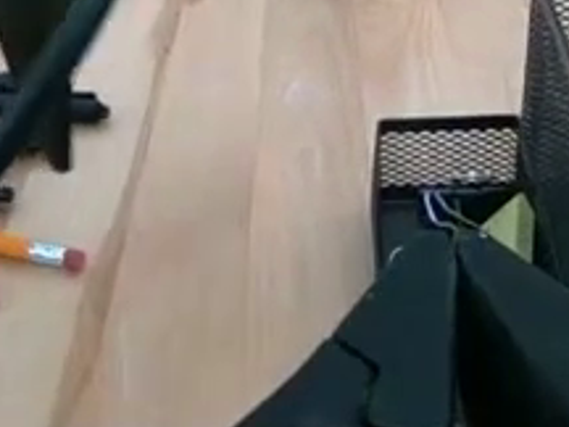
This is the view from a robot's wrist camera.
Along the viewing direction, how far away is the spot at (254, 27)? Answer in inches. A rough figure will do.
about 17 in
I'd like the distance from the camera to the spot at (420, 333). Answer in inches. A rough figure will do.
about 3 in
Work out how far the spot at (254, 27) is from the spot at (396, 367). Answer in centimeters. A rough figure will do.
about 39 cm
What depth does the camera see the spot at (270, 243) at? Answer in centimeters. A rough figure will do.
about 32 cm
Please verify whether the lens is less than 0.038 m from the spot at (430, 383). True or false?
false
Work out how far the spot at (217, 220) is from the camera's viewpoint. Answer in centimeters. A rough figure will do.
about 33 cm
